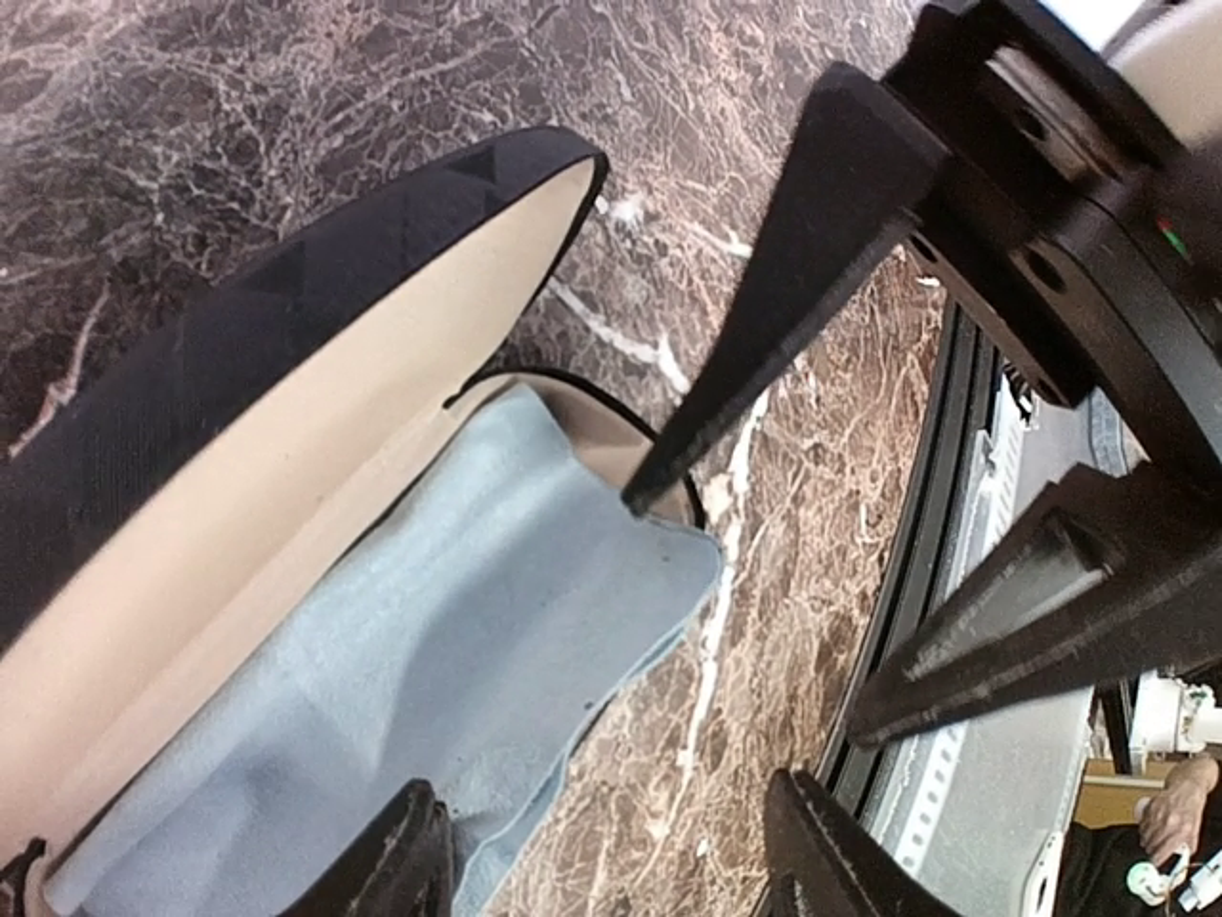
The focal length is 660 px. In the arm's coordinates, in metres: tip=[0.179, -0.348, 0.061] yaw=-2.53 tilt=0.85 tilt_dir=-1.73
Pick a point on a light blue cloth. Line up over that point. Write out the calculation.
Light blue cloth: pixel (455, 654)
Going straight down, the gripper lands at: (469, 743)
Offset right in the image ~ -0.011 m
Offset up in the image ~ 0.022 m
Image right, in the arm's axes = (cos(yaw), sin(yaw)) = (cos(-2.53), sin(-2.53)) = (-0.819, -0.574)
Image up, in the arm's axes = (-sin(yaw), cos(yaw)) = (0.574, -0.819)
Move = offset right * image right + offset up * image up = -0.011 * (-0.819, -0.574) + 0.022 * (0.574, -0.819) = (0.022, -0.012) m
Goal = tip + move = (0.179, -0.348) + (0.022, -0.012) = (0.201, -0.360) m
Distance to move = sqrt(0.022**2 + (-0.012)**2) = 0.025 m
Lined up before moving (within 0.02 m)? 0.025 >= 0.02, so no
